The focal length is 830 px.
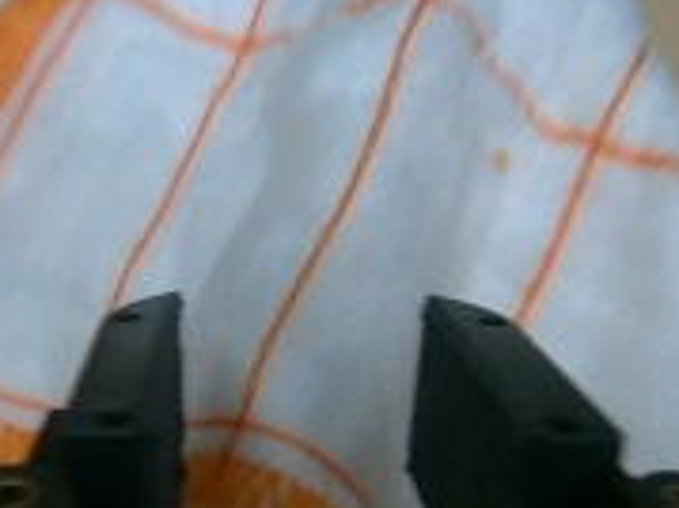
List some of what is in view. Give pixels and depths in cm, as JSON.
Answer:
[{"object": "cloth", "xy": [400, 161], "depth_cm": 13.7}]

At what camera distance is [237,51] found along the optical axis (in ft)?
0.537

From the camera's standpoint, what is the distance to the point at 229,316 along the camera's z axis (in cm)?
12.0

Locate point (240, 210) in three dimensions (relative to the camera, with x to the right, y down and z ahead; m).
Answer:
(-0.017, -0.007, 0.142)

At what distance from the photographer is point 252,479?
0.387 feet

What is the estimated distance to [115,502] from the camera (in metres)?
0.069

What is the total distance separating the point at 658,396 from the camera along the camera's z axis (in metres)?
0.130

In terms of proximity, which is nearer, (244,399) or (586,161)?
(244,399)

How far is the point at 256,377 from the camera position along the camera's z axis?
116 millimetres

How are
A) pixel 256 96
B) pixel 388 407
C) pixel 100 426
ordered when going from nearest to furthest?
pixel 100 426
pixel 388 407
pixel 256 96

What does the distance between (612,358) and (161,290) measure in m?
0.073

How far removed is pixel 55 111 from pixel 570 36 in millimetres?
98

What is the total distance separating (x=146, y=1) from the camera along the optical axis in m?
0.166

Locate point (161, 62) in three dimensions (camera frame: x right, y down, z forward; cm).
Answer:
(-3.5, -3.7, 16.1)

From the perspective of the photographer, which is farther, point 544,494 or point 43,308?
point 43,308

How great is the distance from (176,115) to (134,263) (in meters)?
0.031

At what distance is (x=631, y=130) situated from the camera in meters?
0.164
